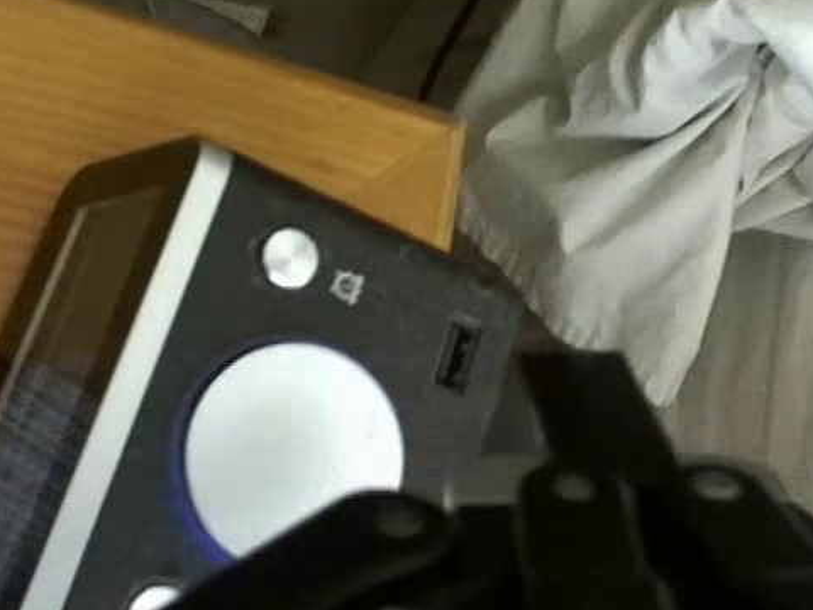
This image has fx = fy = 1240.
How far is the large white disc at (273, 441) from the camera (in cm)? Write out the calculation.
Actual size ~ 3.8 cm
Opposite edges: (184, 480), (385, 393)
Size in pixels = sqrt((385 - 184)**2 + (480 - 393)**2) = 219 px
Distance from the camera = focal length * actual size / size in pixels = 1240 * 3.8 / 219 = 21.5 cm
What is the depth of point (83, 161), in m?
0.28
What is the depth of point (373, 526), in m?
0.12
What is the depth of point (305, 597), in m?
0.11
